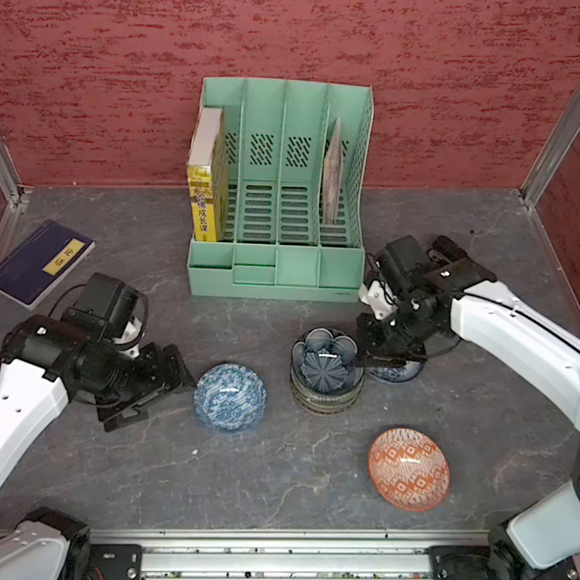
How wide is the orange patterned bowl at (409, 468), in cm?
12.2
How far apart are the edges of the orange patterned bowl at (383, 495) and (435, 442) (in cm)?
11.2
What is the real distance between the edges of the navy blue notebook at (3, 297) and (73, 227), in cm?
19.6
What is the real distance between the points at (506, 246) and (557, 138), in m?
0.247
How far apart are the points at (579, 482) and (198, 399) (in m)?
0.542
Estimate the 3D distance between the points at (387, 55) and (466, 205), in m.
0.411
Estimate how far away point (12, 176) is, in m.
1.226
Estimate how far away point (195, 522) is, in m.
0.801
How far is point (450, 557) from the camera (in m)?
0.764
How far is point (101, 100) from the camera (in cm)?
108.9
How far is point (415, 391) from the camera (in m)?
0.936
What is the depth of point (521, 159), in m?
1.209
